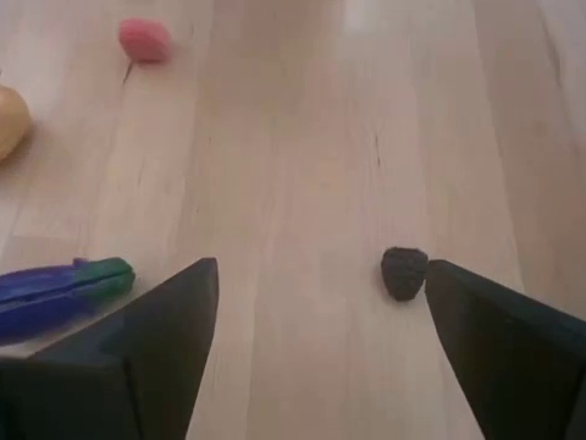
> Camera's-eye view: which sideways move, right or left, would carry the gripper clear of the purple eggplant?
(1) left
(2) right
(2)
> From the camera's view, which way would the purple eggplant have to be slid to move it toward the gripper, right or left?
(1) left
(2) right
(2)
